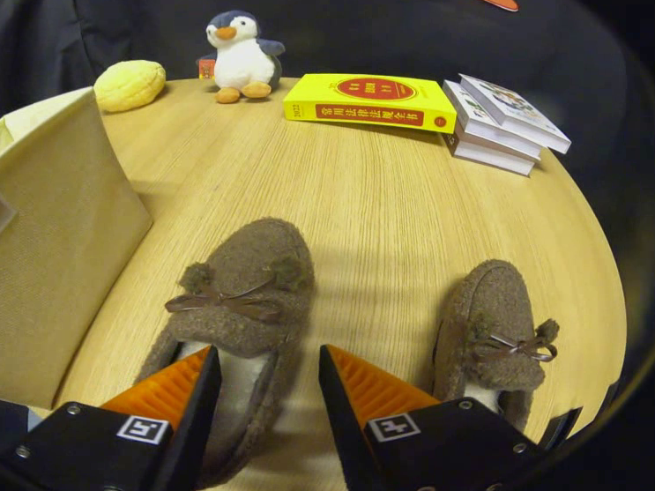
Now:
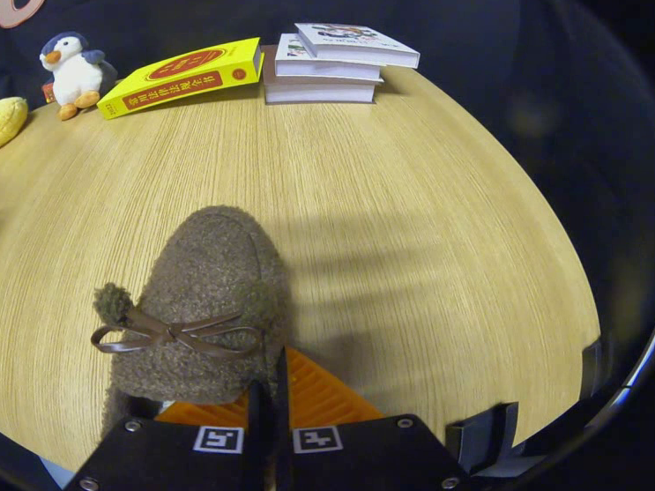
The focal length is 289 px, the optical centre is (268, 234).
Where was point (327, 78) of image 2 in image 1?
[502, 146]
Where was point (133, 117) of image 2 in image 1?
[320, 127]
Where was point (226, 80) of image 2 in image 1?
[426, 123]
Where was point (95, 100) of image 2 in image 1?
[266, 93]
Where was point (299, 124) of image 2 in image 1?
[486, 185]
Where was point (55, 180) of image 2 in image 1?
[240, 170]
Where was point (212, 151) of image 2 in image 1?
[427, 192]
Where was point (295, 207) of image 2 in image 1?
hidden
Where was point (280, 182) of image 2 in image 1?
[488, 240]
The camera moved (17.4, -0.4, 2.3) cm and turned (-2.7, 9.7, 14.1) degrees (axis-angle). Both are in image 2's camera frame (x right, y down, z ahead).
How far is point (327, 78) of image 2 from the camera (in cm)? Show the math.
In image 1: (502, 146)
Lens distortion: too large to triangulate
Depth by eye ≈ 34.0 cm
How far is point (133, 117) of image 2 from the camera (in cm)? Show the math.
In image 1: (320, 127)
Lens distortion: too large to triangulate
Depth by eye ≈ 37.8 cm
